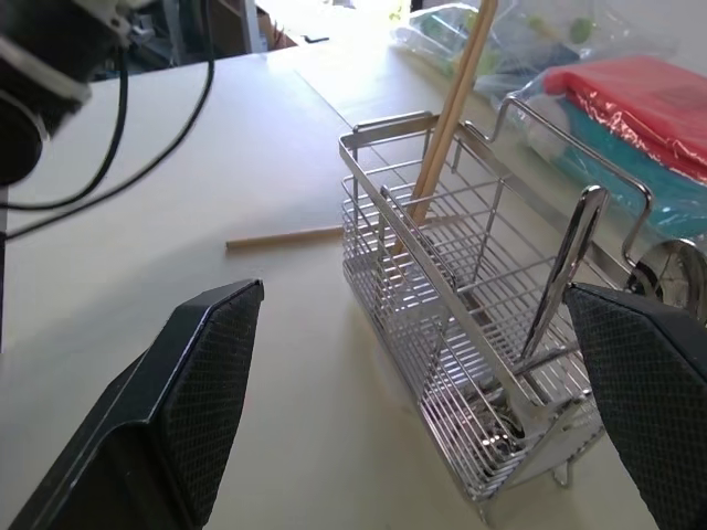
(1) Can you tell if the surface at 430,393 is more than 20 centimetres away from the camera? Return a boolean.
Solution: True
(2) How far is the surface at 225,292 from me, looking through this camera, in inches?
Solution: 3.4 inches.
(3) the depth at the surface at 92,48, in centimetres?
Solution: 23.6 centimetres.
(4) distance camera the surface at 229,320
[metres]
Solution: 0.079 metres.
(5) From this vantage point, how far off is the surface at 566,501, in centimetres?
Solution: 26.0 centimetres.
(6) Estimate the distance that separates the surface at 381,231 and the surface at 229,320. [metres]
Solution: 0.178 metres.
